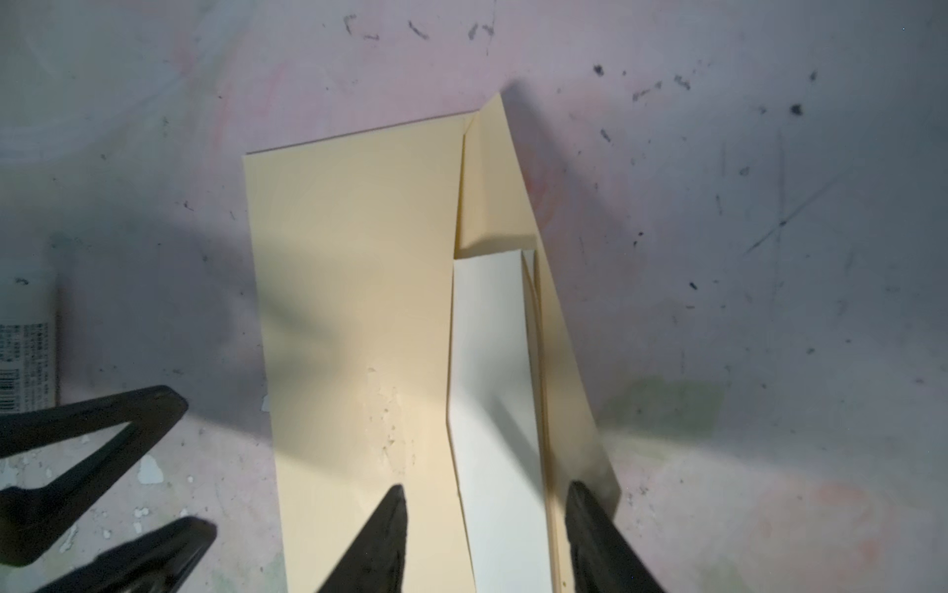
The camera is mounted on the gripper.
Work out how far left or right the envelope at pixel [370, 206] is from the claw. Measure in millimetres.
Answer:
45 mm to the left
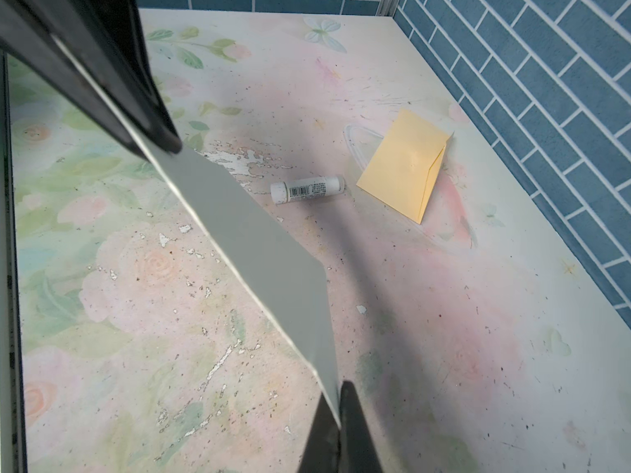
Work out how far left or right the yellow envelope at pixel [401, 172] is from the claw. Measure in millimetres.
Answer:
113 mm to the right
